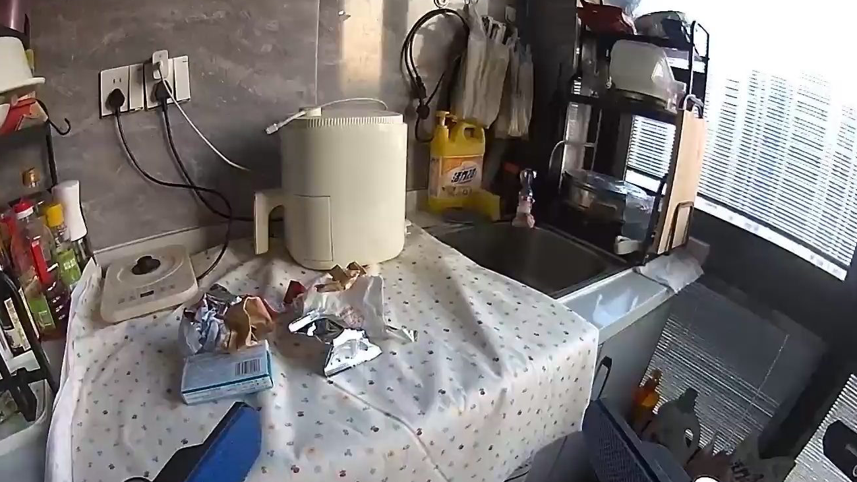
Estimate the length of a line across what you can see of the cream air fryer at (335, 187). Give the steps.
True size ≈ 20.7 cm
Edges: (281, 186), (405, 190)
Size in the image = √((405 - 281)² + (190 - 186)²) = 124 px
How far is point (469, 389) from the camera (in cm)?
43.5
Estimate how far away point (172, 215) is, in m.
0.68
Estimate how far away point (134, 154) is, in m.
0.58
